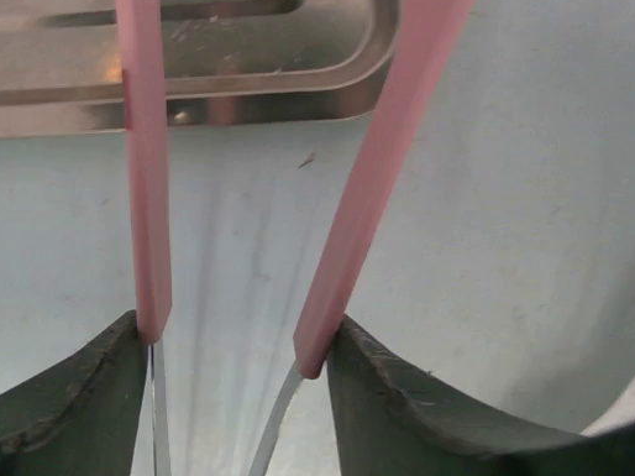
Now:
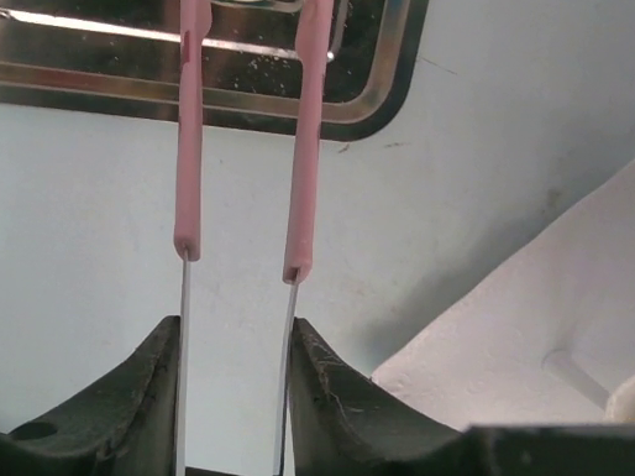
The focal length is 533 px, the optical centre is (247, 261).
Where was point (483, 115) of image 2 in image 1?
[555, 76]
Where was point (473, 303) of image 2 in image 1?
hidden
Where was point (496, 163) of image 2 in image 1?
[604, 157]
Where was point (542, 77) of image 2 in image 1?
out of view
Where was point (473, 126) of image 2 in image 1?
[541, 96]
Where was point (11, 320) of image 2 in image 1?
out of view
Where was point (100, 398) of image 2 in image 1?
on the gripper
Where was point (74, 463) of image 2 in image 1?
on the gripper
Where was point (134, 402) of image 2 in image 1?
on the gripper
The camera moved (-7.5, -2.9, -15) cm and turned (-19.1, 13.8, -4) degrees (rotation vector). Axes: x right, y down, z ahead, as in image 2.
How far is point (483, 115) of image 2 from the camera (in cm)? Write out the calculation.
Same point in image 1: (555, 76)
Lens distortion: small
Without the rotation = (555, 76) rotated by (19.1, -13.8, 4) degrees = (457, -100)
Shift in y = -100 - 115 = -215 px
Pixels from centre = -100 - 261 = -361 px
Depth = (focal length * move down - pixels from centre * move ahead) / shift = (533 * (-2.9) - (-361) * (-15)) / (-215) = (-1545.7 - 5415) / (-215) = -6960.7 / (-215) = 32.4 cm
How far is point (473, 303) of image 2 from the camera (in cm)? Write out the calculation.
Same point in image 1: hidden, so can't triangulate
Depth ≈ 37.1 cm
